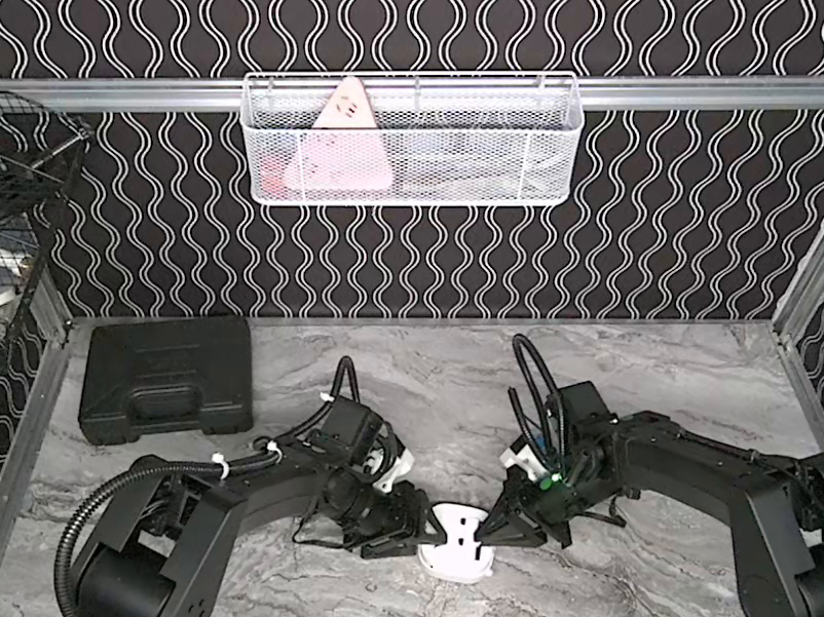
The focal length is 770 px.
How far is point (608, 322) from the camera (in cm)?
126.3
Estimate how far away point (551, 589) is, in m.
0.944
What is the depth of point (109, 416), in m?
1.041
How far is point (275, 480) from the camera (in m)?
0.664
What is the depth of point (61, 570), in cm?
51.1
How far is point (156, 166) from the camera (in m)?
1.068
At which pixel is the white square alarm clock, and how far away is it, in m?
(461, 556), 0.939 m
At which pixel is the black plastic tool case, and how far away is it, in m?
(162, 374), 1.094 m
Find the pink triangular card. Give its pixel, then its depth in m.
(344, 149), 0.881 m
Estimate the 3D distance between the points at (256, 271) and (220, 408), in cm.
25.9
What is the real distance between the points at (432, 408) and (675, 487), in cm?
49.9
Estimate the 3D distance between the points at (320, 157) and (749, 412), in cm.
72.1
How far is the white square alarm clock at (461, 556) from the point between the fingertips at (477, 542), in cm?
2.8
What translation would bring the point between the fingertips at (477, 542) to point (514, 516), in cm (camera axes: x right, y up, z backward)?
3.1, 4.5, 8.7
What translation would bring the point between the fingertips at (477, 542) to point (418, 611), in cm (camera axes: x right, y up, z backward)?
-7.3, -7.9, 2.2
